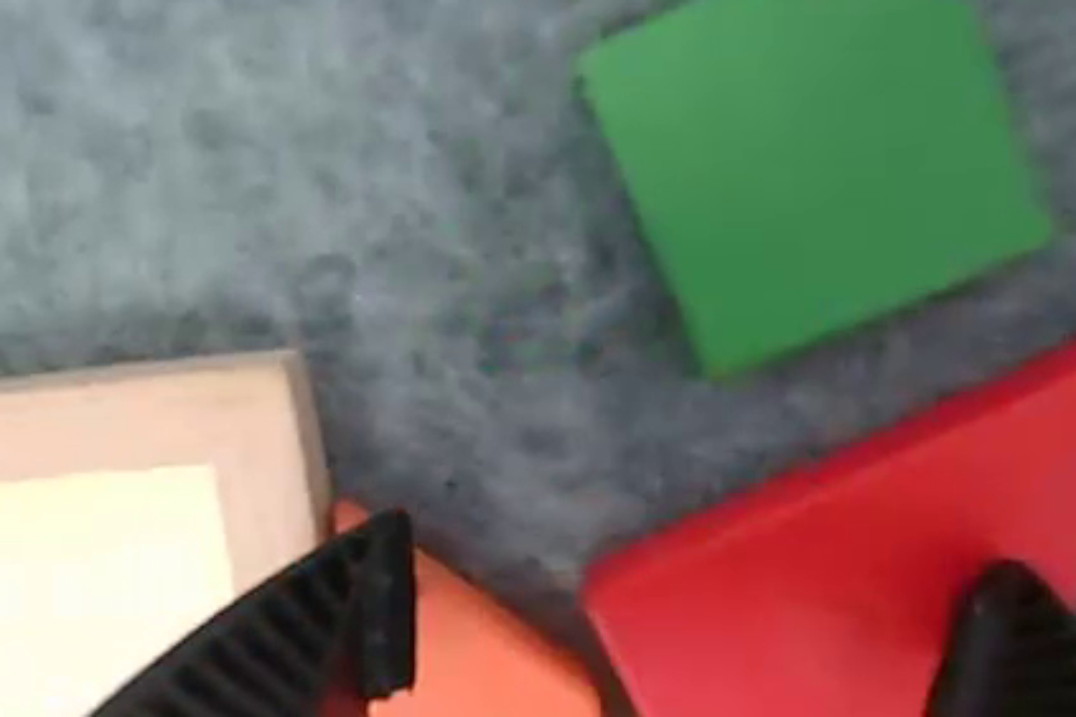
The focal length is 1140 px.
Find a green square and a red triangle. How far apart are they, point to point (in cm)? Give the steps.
Green square: pixel (810, 128), depth ≈ 10.6 cm
Red triangle: pixel (774, 626), depth ≈ 11.8 cm
Gap in the image plane ≈ 4.9 cm
Depth gap = 11.8 − 10.6 = 1.2 cm
Total distance = √(gap in the image plane² + depth gap²) = √(4.9² + 1.2²) = 5.0 cm
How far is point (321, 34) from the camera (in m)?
0.117
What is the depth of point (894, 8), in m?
0.103
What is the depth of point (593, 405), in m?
0.122
